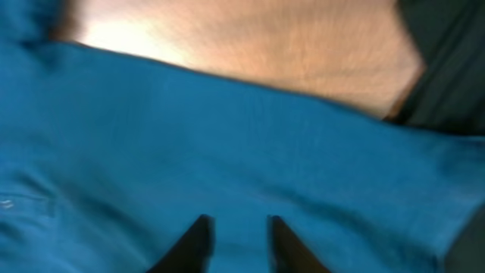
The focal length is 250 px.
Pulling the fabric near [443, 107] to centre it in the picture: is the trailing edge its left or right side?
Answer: right
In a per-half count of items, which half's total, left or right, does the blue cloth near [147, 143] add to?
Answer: left
